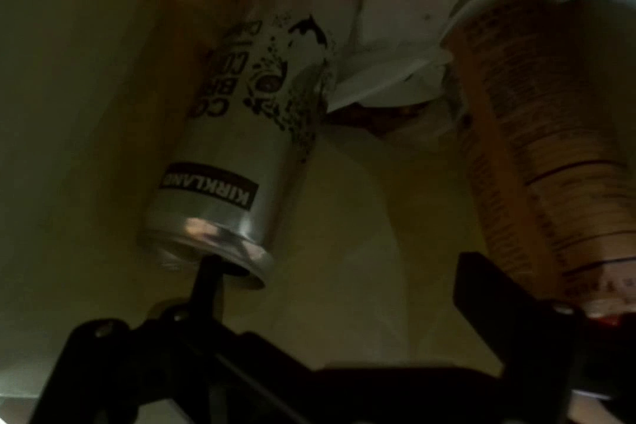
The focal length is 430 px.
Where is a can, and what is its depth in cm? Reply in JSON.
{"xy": [260, 105], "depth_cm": 16.4}
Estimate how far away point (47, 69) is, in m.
0.112
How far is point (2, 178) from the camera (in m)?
0.105
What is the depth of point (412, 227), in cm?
23.8
